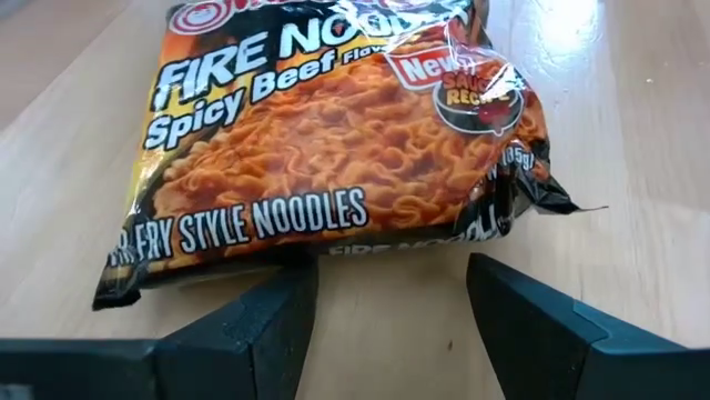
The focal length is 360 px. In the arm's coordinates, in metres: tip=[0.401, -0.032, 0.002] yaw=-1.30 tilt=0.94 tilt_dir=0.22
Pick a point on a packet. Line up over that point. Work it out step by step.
Packet: pixel (344, 139)
Going straight down, the gripper lands at: (391, 266)
Gap right in the picture ≈ -0.016 m
Gap up in the picture ≈ 0.018 m
Picture right, in the arm's axes = (cos(yaw), sin(yaw)) = (cos(-1.30), sin(-1.30)) = (0.267, -0.964)
Picture up, in the arm's axes = (-sin(yaw), cos(yaw)) = (0.964, 0.267)
Move = gap right × picture right + gap up × picture up = -0.016 × (0.267, -0.964) + 0.018 × (0.964, 0.267) = (0.013, 0.020) m
Target = tip + move = (0.401, -0.032) + (0.013, 0.020) = (0.414, -0.012) m
Distance to move = √(0.013² + 0.020²) = 0.024 m
Lined up to begin with (within 0.02 m)? 0.024 ≥ 0.02, so no
